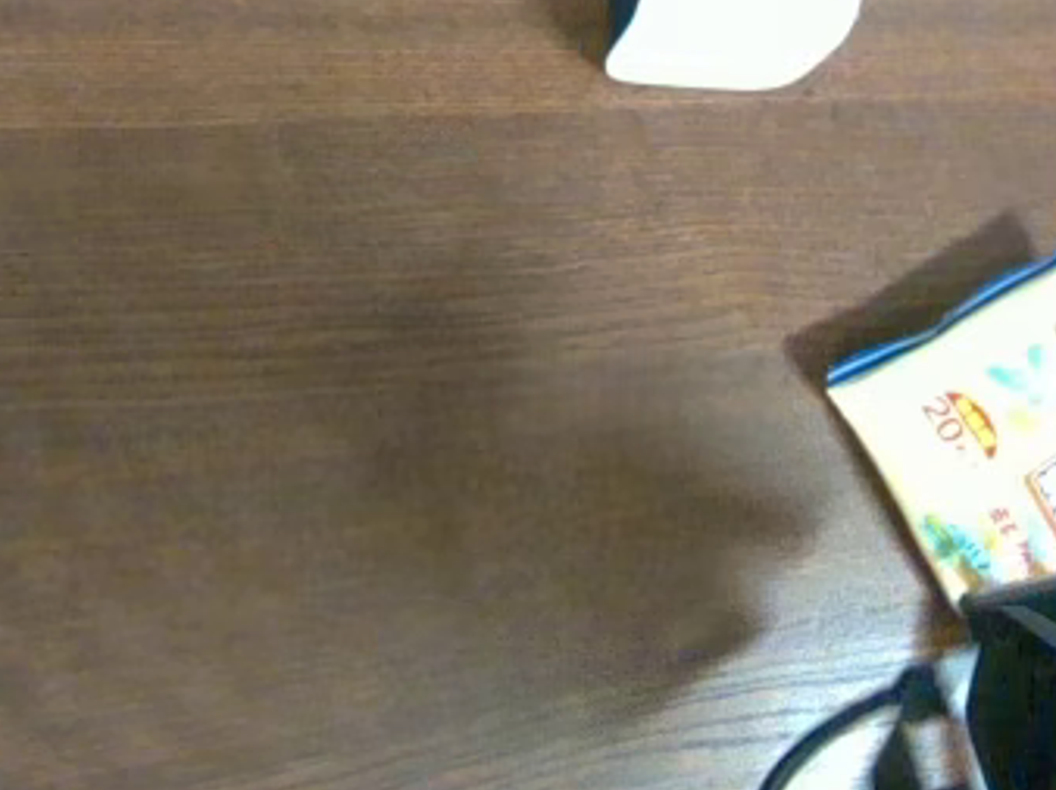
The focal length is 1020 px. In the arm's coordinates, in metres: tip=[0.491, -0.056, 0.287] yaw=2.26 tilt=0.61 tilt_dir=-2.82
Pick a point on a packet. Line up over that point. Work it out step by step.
Packet: at (995, 410)
Going straight down, the gripper lands at: (285, 489)
Gap right in the image ≈ 0.299 m
Gap up in the image ≈ 0.033 m
Image right, in the arm's axes = (cos(yaw), sin(yaw)) = (cos(2.26), sin(2.26)) = (-0.636, 0.772)
Image up, in the arm's axes = (-sin(yaw), cos(yaw)) = (-0.772, -0.636)
Move = gap right × image right + gap up × image up = 0.299 × (-0.636, 0.772) + 0.033 × (-0.772, -0.636) = (-0.216, 0.210) m
New position = tip + move = (0.491, -0.056) + (-0.216, 0.210) = (0.275, 0.154) m
Distance to move = √((-0.216)² + 0.210²) = 0.301 m
Lined up before the move (within 0.02 m)? 0.301 ≥ 0.02, so no
